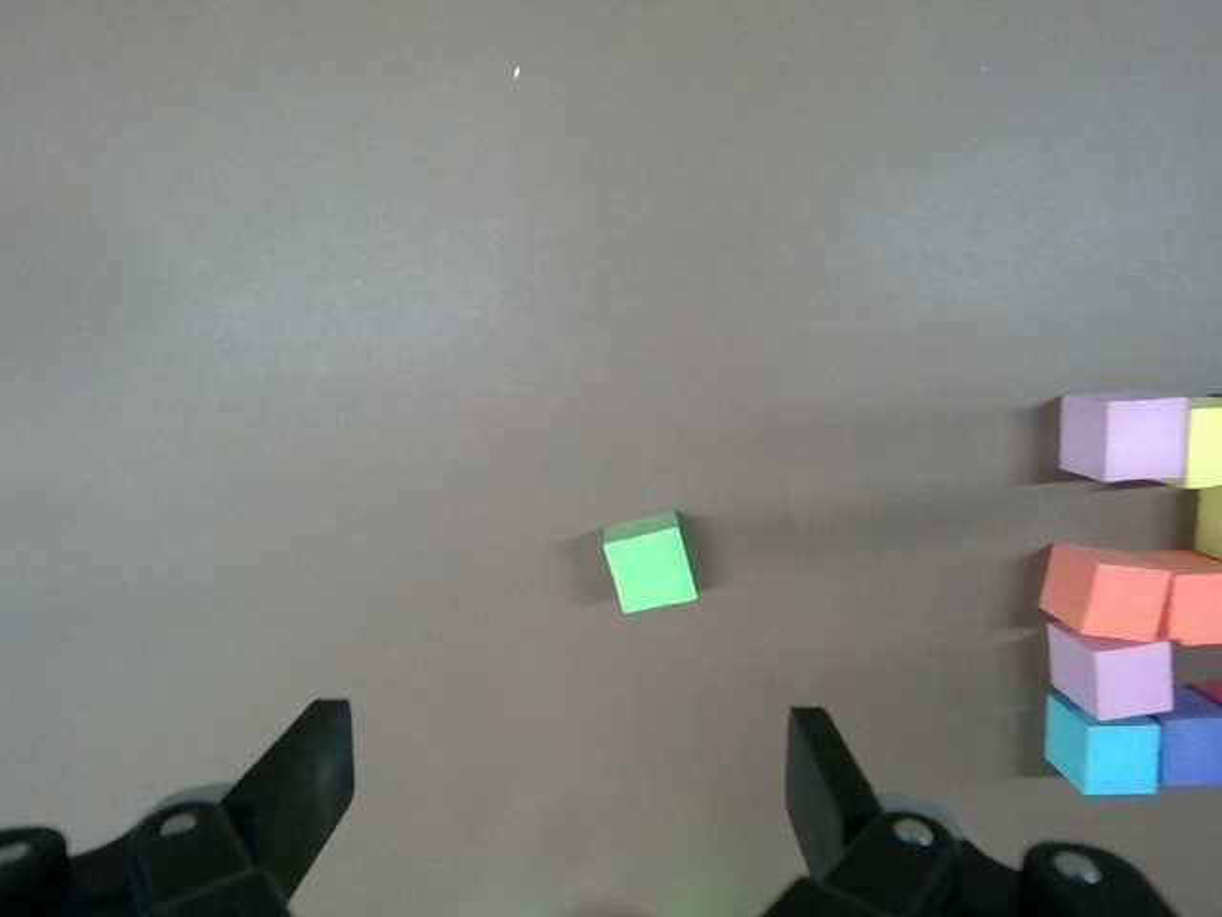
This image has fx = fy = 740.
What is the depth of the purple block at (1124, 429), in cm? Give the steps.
Real size ≈ 6.8 cm
Opposite edges: (1124, 392), (1124, 480)
Size in the image = 480 - 392 = 88 px
Distance = focal length * real size / size in the image = 740 * 6.8 / 88 = 57.2 cm
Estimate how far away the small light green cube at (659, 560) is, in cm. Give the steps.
Real size ≈ 5.9 cm
Opposite edges: (612, 573), (686, 554)
Size in the image = sqrt((686 - 612)^2 + (573 - 554)^2) = 76 px
Distance = focal length * real size / size in the image = 740 * 5.9 / 76 = 57.4 cm
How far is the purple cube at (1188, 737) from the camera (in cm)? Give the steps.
Real size ≈ 8.0 cm
Opposite edges: (1188, 688), (1188, 784)
Size in the image = 784 - 688 = 96 px
Distance = focal length * real size / size in the image = 740 * 8.0 / 96 = 61.7 cm
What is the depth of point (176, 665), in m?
0.651
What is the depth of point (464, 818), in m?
0.676
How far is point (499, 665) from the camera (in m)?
0.652
